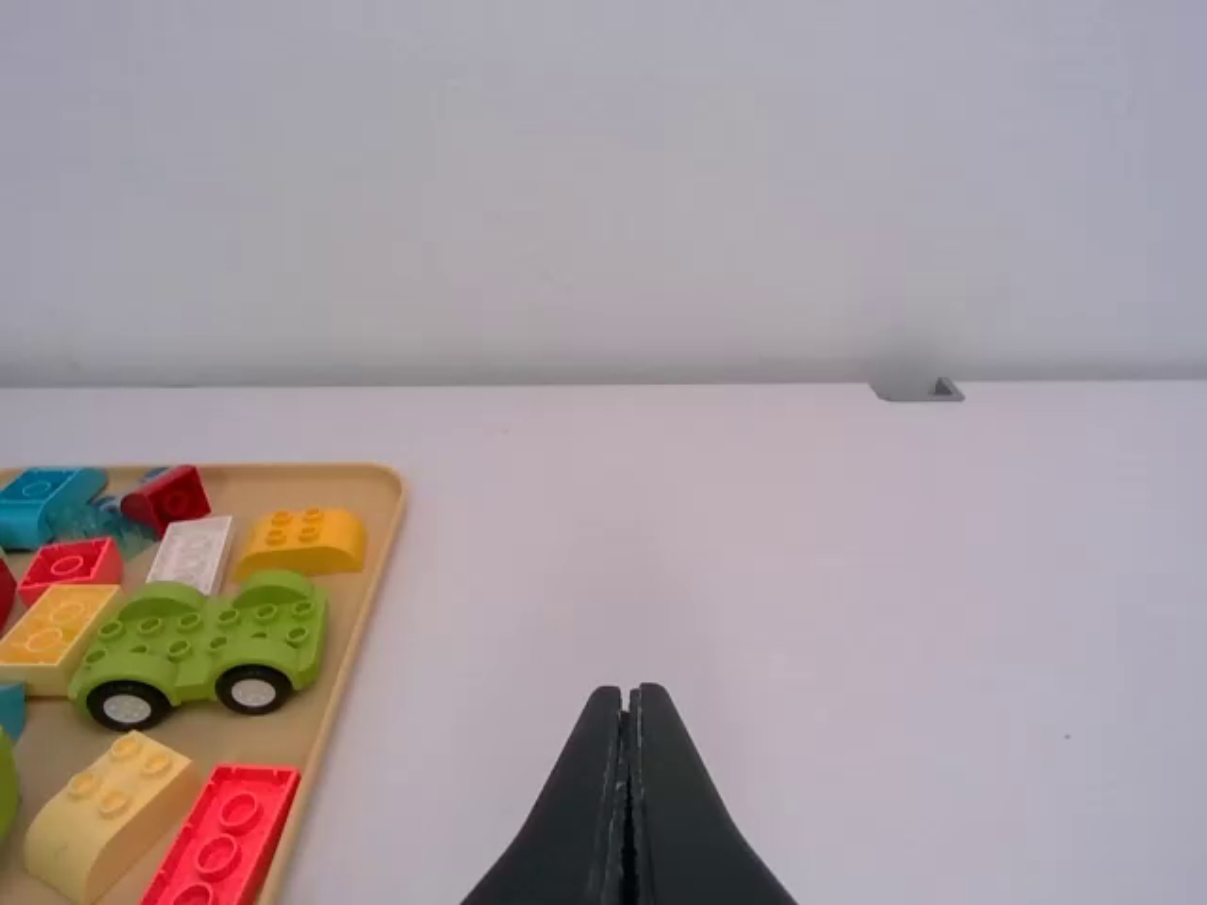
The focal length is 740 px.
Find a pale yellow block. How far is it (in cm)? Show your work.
Pixel: (112, 821)
Endpoints: (71, 779), (145, 850)
Size in the image = √((145 - 71)² + (850 - 779)²) = 103 px
Actual size ≈ 3.7 cm
Distance from the camera = focal length × actual size / size in the image = 740 × 3.7 / 103 = 26.6 cm
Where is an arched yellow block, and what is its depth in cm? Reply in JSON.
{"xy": [306, 543], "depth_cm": 37.4}
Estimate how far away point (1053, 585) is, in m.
0.38
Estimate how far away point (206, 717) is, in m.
0.31
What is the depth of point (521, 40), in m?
0.47
